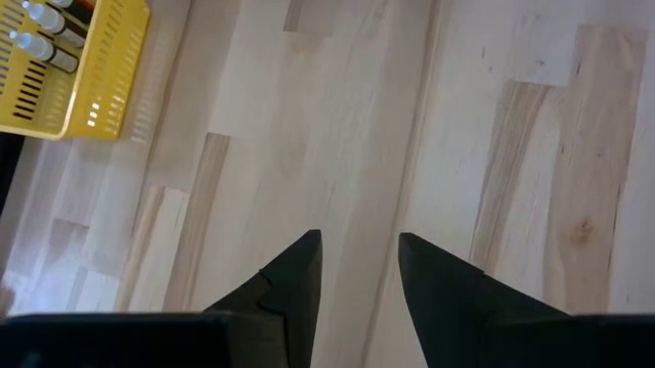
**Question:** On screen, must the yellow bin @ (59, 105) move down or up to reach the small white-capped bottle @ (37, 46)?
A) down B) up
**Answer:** B) up

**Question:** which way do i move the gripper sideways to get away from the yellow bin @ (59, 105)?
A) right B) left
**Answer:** A) right

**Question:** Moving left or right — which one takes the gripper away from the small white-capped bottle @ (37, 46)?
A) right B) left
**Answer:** A) right

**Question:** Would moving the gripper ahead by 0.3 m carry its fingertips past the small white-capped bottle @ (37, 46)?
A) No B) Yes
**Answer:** B) Yes

